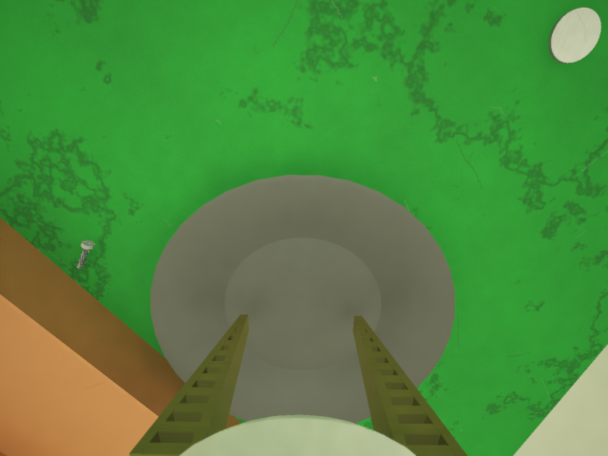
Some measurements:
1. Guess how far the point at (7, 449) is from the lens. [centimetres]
Roughly 20.6cm
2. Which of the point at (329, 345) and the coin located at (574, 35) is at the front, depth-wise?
The coin located at (574, 35)
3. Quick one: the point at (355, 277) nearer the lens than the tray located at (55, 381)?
Yep
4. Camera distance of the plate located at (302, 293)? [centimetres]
Roughly 16.0cm
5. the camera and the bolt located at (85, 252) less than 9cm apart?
Nope
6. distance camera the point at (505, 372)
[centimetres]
Roughly 18.4cm
